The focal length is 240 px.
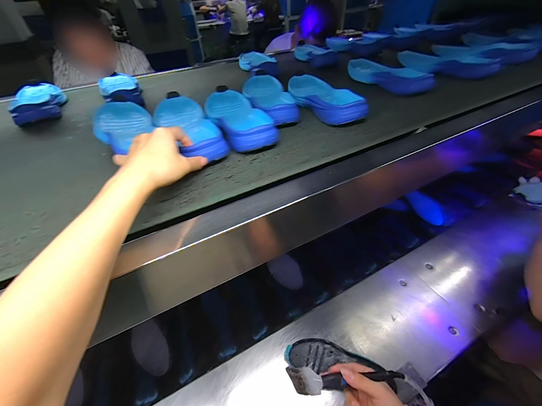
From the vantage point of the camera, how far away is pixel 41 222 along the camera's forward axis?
303 millimetres

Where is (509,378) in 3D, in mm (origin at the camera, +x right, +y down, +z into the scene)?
(641, 471, 646)

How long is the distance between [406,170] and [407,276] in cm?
34.2

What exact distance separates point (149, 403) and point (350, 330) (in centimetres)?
46.1

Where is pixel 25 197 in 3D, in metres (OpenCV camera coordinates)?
(-0.348, -0.008, 0.341)

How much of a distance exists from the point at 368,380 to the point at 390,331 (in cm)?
26.6

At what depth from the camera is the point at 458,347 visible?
21.22 inches

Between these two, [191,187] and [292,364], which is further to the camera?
[292,364]

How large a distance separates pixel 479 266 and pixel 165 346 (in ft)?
2.896

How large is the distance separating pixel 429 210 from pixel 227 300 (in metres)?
0.751

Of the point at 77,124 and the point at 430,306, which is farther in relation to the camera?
the point at 430,306

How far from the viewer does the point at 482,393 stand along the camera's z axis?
2.381ft

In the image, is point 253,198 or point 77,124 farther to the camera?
point 77,124

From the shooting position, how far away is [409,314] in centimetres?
59.2

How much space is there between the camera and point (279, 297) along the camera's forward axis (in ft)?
2.205

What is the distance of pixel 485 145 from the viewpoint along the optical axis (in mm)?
860

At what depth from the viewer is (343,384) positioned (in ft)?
1.141

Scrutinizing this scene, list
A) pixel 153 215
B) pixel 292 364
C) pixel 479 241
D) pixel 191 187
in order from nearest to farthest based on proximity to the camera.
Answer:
pixel 153 215 < pixel 191 187 < pixel 292 364 < pixel 479 241

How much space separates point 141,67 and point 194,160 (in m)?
1.057

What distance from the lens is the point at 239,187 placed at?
1.093 ft

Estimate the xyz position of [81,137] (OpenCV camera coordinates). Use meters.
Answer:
(-0.369, -0.128, 0.469)

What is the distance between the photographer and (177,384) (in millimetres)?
532

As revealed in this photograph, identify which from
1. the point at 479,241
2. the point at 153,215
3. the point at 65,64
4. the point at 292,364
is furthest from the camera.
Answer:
the point at 65,64
